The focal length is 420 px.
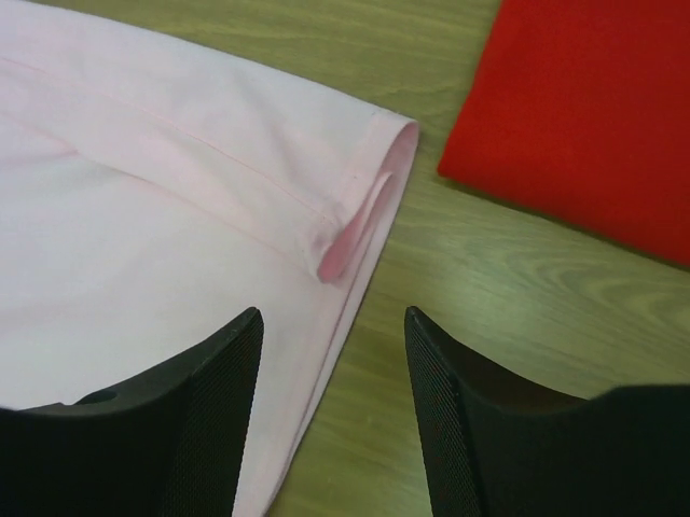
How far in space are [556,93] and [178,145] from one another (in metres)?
0.205

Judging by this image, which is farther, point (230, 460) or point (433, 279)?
point (433, 279)

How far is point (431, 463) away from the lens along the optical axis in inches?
4.11

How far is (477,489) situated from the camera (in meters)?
0.067

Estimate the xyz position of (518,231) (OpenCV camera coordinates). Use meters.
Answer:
(0.090, -0.016, 0.223)

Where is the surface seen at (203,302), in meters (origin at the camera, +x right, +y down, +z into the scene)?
(-0.084, 0.024, 0.244)

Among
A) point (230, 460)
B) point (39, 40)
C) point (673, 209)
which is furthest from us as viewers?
point (39, 40)

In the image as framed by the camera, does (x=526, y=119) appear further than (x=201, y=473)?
Yes

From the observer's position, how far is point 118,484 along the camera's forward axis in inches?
2.38

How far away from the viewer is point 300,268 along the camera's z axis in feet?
0.778

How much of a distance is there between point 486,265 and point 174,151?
191mm

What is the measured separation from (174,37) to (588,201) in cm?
25.5

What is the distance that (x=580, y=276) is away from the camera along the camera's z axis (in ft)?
0.711

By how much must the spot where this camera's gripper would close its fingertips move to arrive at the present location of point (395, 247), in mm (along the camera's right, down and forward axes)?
(32, -27, 83)

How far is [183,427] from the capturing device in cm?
8.0

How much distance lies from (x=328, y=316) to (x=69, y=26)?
244mm

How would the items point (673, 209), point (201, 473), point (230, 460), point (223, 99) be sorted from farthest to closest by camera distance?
1. point (223, 99)
2. point (673, 209)
3. point (230, 460)
4. point (201, 473)

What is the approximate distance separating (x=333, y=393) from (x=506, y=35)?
0.203 meters

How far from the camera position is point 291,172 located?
0.768 ft

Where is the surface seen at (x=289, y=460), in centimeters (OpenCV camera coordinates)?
(-3.2, 11.1, 23.3)

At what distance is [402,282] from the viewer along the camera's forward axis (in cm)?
23.0

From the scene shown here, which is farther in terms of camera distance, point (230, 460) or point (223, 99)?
point (223, 99)

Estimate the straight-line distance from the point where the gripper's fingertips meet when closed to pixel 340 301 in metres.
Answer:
0.083

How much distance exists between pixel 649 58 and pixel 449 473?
8.21 inches

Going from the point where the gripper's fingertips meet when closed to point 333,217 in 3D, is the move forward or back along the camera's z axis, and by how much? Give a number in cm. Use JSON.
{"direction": "forward", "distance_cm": 6.8}

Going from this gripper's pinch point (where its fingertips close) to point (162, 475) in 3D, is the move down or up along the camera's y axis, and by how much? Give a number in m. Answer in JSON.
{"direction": "down", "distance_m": 0.017}

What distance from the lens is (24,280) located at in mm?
263
